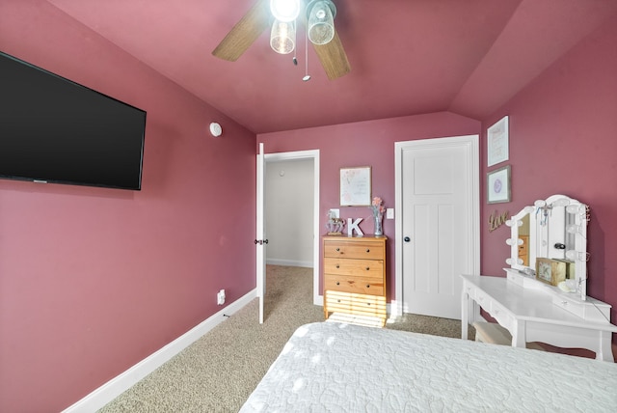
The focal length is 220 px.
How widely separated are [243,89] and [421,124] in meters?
1.98

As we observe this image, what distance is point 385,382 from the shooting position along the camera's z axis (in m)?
0.77

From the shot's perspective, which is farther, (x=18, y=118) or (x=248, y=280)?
(x=248, y=280)

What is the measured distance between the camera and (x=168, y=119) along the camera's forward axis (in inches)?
72.9

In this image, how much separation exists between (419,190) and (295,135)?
1.74 metres

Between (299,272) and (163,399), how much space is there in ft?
9.86

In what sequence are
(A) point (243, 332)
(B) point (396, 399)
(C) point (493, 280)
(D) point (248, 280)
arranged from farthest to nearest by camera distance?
(D) point (248, 280) → (A) point (243, 332) → (C) point (493, 280) → (B) point (396, 399)

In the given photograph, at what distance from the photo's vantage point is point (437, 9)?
1202 mm

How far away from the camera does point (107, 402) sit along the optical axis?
4.70 ft

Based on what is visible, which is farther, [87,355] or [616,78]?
[87,355]

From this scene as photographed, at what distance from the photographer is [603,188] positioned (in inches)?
44.7

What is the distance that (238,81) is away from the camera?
1882 mm

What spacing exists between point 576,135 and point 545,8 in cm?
71

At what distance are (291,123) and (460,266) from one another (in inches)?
102

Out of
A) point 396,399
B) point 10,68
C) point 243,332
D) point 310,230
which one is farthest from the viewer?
point 310,230

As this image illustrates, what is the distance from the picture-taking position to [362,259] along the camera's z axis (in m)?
2.38

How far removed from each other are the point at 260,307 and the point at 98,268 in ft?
4.67

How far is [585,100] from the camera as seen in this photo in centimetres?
122

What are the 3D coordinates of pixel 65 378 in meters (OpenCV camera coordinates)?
(-1.39, 0.98, 1.26)

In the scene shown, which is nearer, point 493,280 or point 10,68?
point 10,68

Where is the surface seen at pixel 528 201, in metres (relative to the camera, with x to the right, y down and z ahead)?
(1.70, -0.04, 1.70)

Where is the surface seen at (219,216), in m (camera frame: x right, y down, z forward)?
(-0.99, 0.11, 2.45)

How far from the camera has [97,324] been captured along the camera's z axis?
4.63 feet
